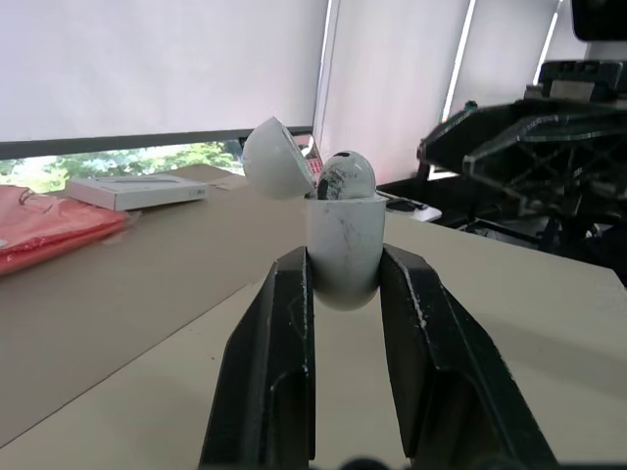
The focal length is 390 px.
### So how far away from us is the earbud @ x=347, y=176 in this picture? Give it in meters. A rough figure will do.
Roughly 0.09 m

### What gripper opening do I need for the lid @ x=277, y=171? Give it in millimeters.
Roughly 15 mm

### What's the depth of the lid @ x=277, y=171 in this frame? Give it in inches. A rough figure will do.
Roughly 4 in

